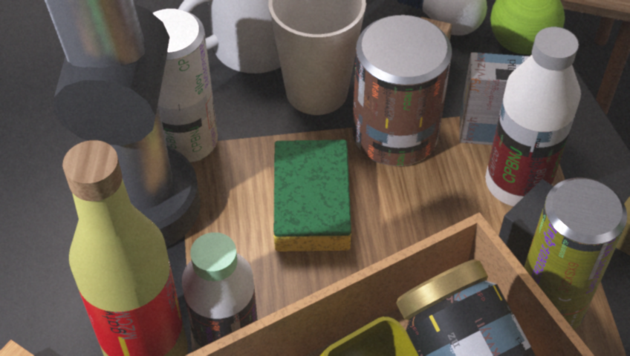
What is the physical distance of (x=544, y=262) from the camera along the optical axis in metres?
0.675

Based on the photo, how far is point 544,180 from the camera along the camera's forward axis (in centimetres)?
77.3

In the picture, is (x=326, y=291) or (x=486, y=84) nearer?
(x=326, y=291)

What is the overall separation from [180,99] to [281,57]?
104mm

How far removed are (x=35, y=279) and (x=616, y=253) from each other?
0.456 m

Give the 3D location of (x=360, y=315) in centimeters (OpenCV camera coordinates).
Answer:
(3.3, 10.1, 72.6)

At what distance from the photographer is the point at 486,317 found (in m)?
0.599

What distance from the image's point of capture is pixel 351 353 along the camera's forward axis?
2.242 ft

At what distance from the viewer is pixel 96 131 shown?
673 millimetres

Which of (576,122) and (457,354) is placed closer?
(457,354)

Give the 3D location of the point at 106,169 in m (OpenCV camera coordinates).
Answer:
(-0.114, -0.005, 0.545)

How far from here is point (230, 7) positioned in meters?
0.839

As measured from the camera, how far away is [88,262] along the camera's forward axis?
59.6 centimetres

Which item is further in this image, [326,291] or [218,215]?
[218,215]

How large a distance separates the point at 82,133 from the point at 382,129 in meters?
0.245

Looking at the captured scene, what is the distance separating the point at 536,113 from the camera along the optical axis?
0.719 m

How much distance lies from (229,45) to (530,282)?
353 millimetres
